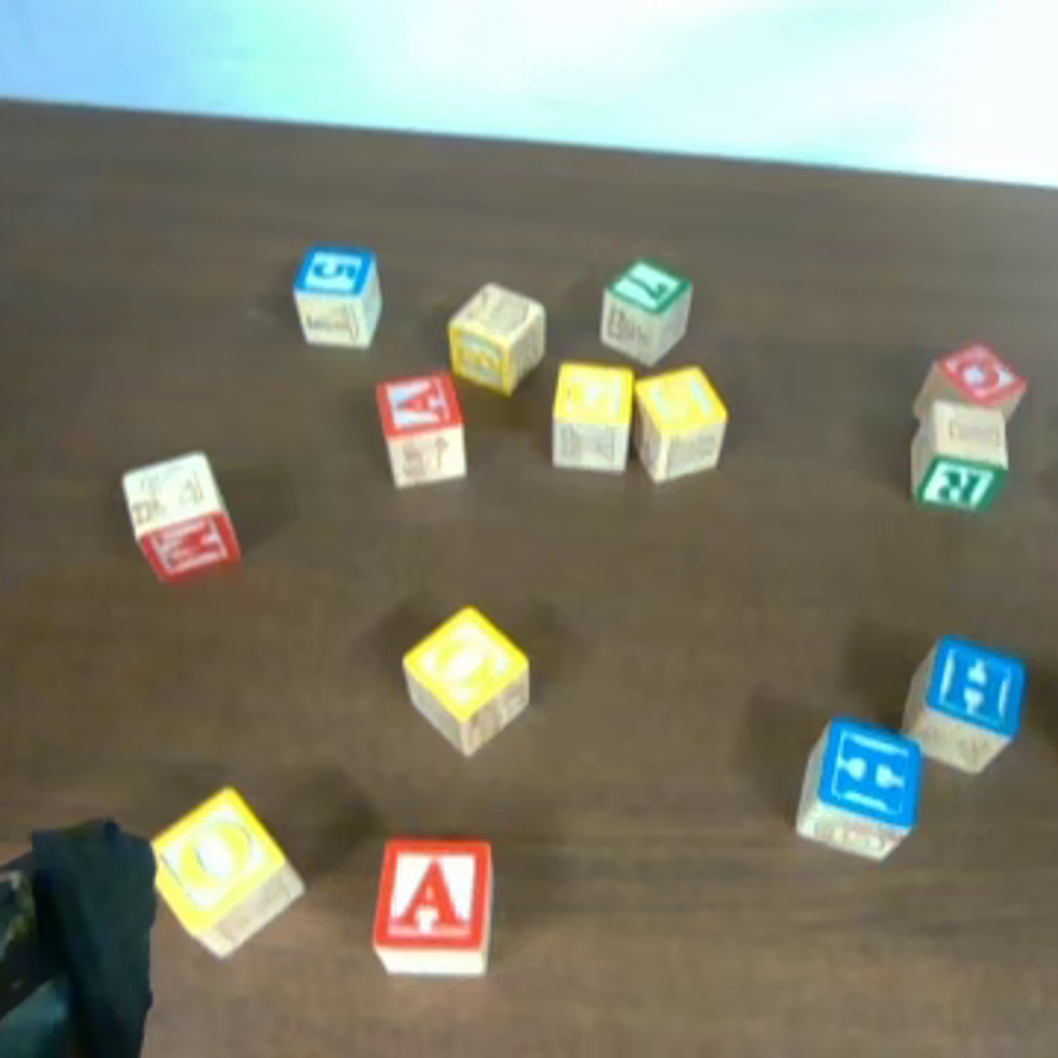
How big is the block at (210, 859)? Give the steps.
Physical span ~ 4.0 cm
Edges: (182, 821), (260, 928)
Apparent span = sqrt((260 - 182)**2 + (928 - 821)**2) = 132 px
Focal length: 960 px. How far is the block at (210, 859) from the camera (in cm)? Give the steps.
Depth = focal length * physical span / apparent span = 960 * 4.0 / 132 = 29.1 cm
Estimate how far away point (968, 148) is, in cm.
54.4
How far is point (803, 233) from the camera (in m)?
0.52
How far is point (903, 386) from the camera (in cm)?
45.1
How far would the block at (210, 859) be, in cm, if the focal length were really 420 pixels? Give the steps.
Depth = focal length * physical span / apparent span = 420 * 4.0 / 132 = 12.7 cm
